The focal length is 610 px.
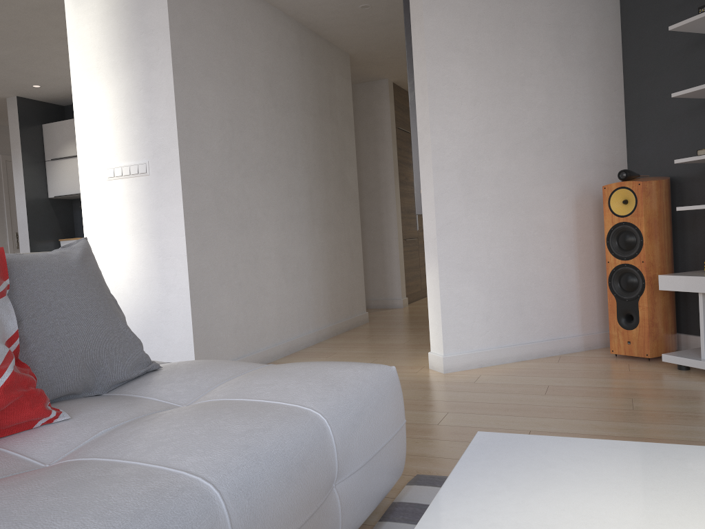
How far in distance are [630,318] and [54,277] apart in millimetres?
3074

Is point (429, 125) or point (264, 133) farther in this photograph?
point (264, 133)

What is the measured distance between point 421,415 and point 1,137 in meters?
7.17

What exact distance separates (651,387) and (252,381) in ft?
6.98

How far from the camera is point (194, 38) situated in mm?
3533

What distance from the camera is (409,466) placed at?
210cm

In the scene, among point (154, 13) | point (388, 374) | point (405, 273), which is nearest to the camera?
point (388, 374)

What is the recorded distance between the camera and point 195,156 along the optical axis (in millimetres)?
3498

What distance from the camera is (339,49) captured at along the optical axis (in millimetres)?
5437

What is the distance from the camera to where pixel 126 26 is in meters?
3.45

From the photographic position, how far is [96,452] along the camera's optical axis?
3.81 feet

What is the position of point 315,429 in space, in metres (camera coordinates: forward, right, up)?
(1.34, -0.08, -0.36)

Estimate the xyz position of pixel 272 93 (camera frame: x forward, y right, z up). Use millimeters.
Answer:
(4333, -564, 1214)

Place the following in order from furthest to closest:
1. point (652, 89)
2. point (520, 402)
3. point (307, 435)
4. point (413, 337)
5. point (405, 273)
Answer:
point (405, 273)
point (413, 337)
point (652, 89)
point (520, 402)
point (307, 435)

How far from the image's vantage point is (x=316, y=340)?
15.6ft

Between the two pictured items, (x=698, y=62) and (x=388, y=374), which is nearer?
(x=388, y=374)

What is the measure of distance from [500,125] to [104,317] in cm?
265

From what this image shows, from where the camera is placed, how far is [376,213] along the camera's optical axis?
6.77 meters

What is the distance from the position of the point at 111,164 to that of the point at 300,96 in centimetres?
169

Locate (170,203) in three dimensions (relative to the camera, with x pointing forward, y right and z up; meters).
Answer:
(3.41, -1.02, 0.34)

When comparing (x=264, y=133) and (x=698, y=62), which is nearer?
(x=698, y=62)

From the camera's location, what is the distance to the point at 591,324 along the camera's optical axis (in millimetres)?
3861

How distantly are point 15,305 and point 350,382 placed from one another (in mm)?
859
